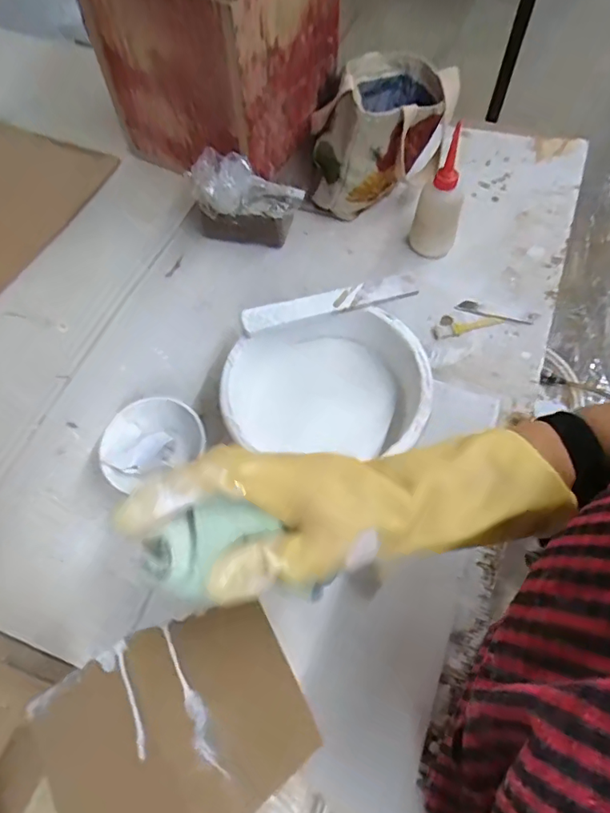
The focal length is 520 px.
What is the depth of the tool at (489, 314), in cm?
68.5
